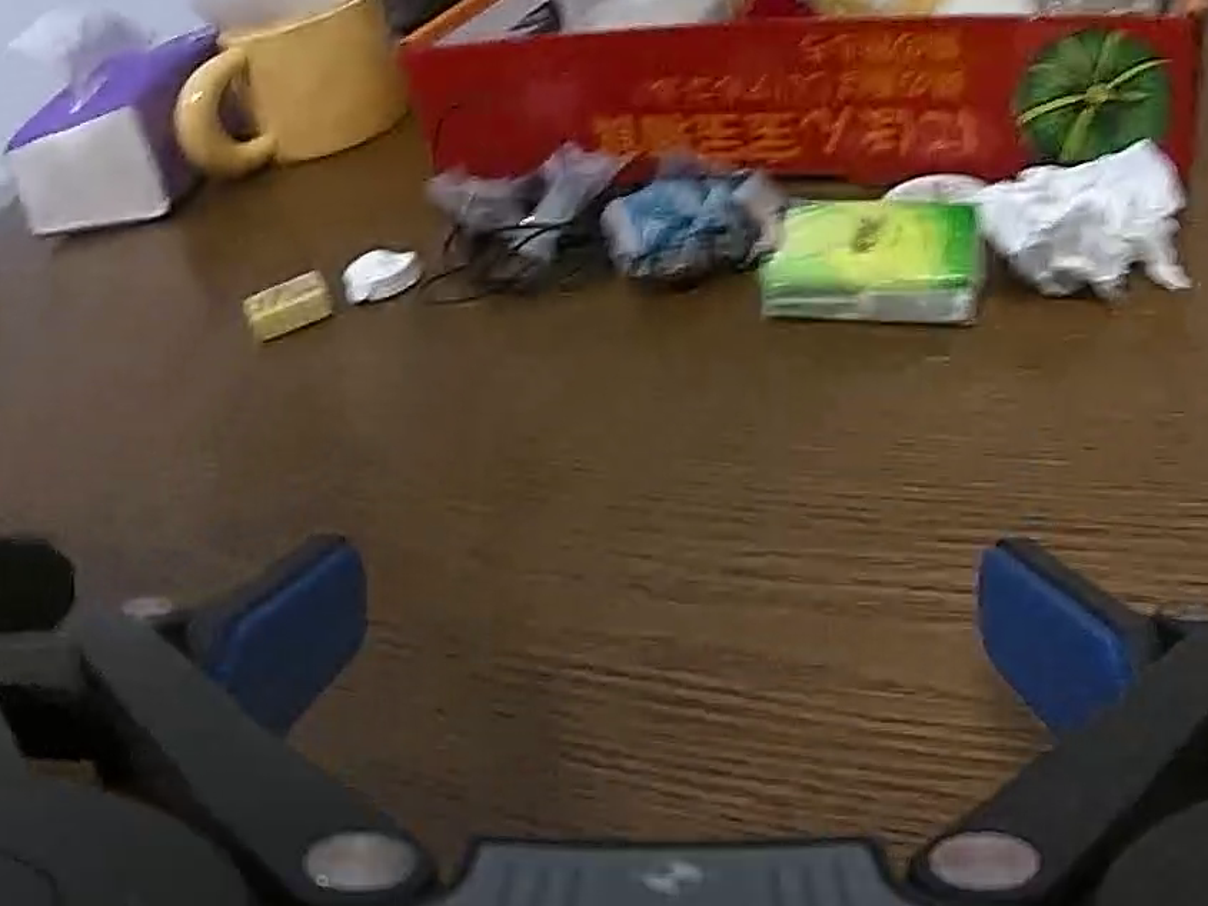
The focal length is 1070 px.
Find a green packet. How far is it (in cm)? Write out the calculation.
Position in the image: (875, 263)
Edges: (767, 256), (986, 265)
Size in pixels = √((986 − 767)² + (265 − 256)²) = 219 px
True size ≈ 6.8 cm
Distance = focal length × true size / size in pixels = 1070 × 6.8 / 219 = 33.2 cm
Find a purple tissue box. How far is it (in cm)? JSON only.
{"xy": [105, 139], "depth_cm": 49.5}
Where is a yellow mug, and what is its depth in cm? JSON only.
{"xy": [303, 100], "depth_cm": 53.5}
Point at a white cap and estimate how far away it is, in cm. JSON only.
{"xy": [383, 279], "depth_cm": 39.4}
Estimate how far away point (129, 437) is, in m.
0.343
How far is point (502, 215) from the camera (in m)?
0.413
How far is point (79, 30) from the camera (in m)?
0.510
